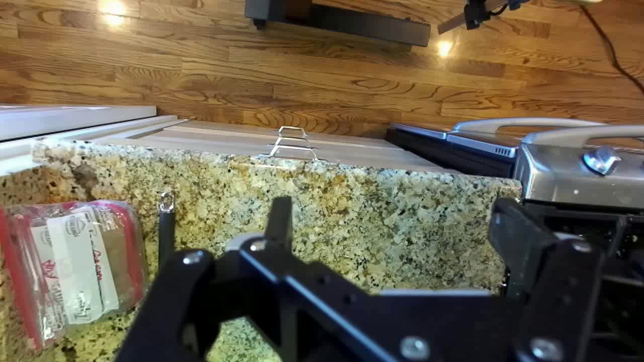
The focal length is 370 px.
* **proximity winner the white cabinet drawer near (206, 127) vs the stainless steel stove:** stainless steel stove
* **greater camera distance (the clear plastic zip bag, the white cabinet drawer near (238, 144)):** white cabinet drawer
